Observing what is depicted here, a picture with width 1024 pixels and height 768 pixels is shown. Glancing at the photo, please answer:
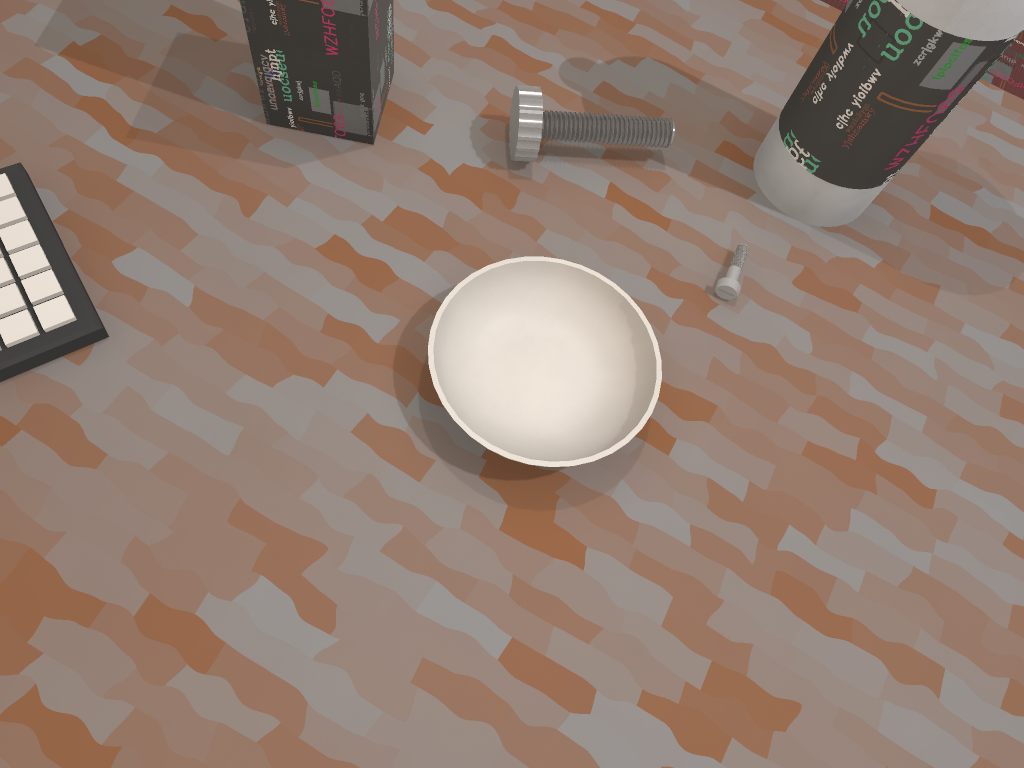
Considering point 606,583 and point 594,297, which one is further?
point 594,297

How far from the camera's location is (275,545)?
1.213 ft

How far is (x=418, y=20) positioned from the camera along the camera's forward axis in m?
0.551

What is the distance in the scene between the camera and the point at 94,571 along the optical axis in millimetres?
353

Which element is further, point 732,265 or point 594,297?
point 732,265

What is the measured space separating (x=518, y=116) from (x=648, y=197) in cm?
10.7

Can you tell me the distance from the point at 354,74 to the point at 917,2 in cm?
31.2

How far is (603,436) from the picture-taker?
1.328ft

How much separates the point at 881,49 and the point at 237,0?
0.438 metres

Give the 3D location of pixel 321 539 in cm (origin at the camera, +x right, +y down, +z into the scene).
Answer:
(-9.8, 8.0, 37.4)

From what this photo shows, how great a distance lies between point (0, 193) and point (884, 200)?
0.581m

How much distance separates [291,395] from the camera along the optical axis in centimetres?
40.6

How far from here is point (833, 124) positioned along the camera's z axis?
449 millimetres

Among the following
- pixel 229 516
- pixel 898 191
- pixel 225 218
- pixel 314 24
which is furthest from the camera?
pixel 898 191

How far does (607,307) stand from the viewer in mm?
437

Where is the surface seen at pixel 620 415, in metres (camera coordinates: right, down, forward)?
(0.062, 0.018, 0.413)

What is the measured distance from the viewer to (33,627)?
0.339 m
